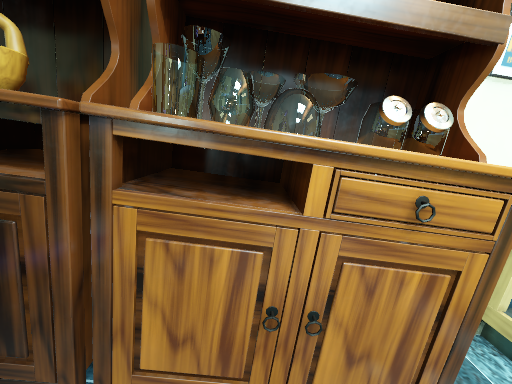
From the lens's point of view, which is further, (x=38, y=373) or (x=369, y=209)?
(x=38, y=373)

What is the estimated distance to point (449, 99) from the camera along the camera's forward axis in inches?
29.88

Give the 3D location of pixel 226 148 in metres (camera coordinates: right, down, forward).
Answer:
(-0.067, -0.098, 0.499)

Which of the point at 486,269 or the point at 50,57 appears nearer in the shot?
the point at 486,269

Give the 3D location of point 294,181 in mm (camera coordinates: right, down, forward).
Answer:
(119, -32, 682)

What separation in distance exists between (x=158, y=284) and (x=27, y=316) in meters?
0.375

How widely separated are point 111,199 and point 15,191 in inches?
8.92

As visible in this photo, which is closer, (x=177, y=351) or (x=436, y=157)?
(x=436, y=157)

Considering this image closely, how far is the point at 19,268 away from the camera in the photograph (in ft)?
1.824

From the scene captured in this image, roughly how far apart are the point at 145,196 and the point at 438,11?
91.1cm

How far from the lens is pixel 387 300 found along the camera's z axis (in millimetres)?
596

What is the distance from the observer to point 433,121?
2.203 ft

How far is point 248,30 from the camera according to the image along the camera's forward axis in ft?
2.762

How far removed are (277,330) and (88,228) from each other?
23.53 inches

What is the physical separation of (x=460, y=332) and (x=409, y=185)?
46.9cm

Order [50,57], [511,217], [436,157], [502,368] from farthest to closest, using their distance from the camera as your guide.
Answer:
1. [502,368]
2. [50,57]
3. [511,217]
4. [436,157]

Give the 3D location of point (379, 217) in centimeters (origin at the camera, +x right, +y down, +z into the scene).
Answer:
(30.3, 6.2, 54.0)

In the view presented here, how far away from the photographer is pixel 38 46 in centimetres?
83.9

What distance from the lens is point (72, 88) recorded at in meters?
0.873

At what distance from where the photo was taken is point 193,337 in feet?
1.996

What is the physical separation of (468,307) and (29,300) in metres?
1.172

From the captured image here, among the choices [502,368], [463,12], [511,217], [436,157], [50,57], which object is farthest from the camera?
[502,368]

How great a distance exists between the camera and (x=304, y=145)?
483 mm
